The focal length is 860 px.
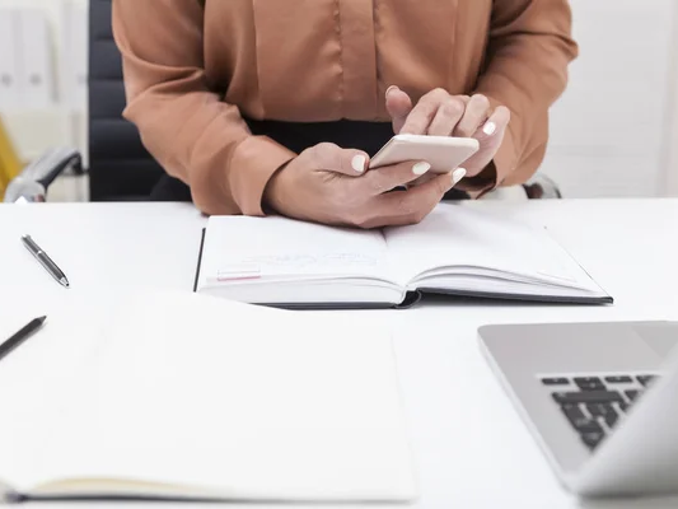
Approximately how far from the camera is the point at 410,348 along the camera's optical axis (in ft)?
2.25

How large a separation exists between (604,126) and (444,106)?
64.3 inches

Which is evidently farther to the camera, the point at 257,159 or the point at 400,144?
the point at 257,159

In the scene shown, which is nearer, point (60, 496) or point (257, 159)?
point (60, 496)

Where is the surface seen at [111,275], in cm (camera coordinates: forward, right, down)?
(84, -22, 2)

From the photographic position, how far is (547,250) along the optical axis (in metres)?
0.86

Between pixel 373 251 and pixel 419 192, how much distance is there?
90mm

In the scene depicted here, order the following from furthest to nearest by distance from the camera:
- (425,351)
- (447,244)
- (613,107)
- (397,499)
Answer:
1. (613,107)
2. (447,244)
3. (425,351)
4. (397,499)

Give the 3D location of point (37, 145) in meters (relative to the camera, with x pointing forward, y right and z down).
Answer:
(2.71, -0.94, -0.34)

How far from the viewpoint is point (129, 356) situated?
594mm

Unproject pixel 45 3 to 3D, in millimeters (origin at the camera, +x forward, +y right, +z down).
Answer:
(2554, -866, -740)

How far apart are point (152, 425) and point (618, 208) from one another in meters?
0.77

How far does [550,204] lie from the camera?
3.68 ft

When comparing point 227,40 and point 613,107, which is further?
point 613,107

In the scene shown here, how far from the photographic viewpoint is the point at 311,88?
3.73ft

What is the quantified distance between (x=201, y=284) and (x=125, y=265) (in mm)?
142

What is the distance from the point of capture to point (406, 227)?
0.93 metres

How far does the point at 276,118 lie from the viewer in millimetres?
1189

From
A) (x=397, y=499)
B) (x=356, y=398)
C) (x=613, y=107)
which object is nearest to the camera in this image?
(x=397, y=499)

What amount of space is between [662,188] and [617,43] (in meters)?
0.44

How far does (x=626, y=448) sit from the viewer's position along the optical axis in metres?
0.44

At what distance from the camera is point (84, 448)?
19.2 inches

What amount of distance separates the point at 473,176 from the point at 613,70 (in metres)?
1.45
